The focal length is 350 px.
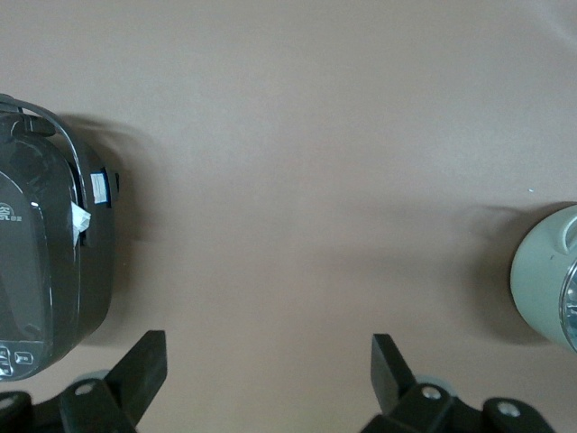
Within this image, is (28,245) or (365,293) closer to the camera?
(28,245)

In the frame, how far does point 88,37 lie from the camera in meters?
0.571

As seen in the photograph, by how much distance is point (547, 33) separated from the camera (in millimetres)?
562

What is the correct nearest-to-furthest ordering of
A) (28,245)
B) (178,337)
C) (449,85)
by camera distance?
(28,245)
(449,85)
(178,337)

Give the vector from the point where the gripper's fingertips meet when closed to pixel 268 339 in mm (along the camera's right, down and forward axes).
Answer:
(-32, 158, 480)

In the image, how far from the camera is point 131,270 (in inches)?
24.71

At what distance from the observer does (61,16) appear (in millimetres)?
567

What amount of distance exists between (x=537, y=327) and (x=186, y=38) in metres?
0.747

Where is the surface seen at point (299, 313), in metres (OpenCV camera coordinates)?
(0.015, 0.169, 0.636)

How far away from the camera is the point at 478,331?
63.6cm

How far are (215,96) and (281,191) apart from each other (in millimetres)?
194

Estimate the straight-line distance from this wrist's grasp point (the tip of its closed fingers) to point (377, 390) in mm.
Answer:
51

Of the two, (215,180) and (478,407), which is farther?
(478,407)

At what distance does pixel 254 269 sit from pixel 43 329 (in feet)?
1.037

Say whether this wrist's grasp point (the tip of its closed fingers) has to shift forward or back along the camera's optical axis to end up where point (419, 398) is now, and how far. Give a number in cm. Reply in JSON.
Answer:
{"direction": "back", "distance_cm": 6.1}

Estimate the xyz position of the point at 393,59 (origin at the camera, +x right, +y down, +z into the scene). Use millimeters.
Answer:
(168, -264, 571)

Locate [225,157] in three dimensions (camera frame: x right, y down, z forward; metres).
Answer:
(-0.112, -0.108, 0.597)

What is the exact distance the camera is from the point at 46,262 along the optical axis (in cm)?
44.2

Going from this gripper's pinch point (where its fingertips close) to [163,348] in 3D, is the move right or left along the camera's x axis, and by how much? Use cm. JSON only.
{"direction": "left", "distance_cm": 5.1}

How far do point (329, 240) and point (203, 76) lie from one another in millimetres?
350

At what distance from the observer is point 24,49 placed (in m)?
0.575

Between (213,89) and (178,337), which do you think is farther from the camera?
(178,337)

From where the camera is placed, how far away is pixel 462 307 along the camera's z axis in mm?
630

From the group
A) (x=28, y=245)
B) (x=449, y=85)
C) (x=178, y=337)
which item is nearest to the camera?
(x=28, y=245)

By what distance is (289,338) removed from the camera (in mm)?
643

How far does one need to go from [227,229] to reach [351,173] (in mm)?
235

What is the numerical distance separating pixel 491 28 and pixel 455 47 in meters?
0.063
